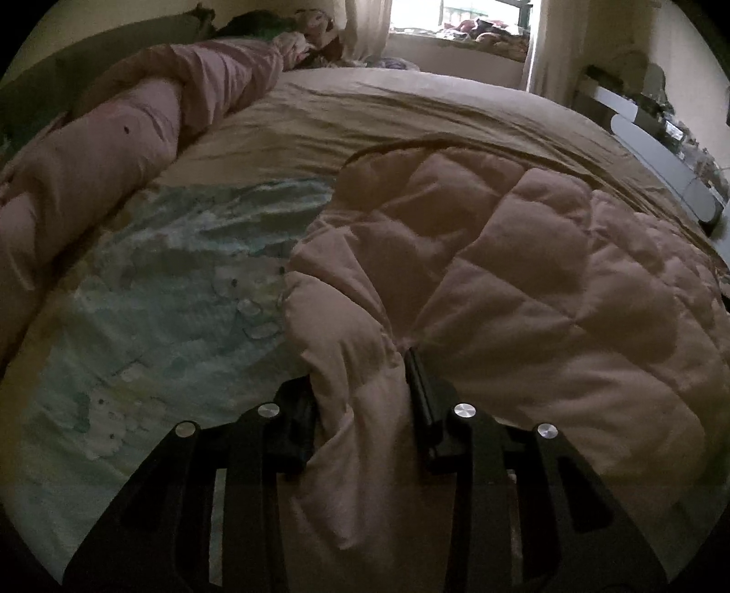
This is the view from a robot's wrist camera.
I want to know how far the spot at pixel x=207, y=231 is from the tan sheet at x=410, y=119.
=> 46.3 cm
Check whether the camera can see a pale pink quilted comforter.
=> yes
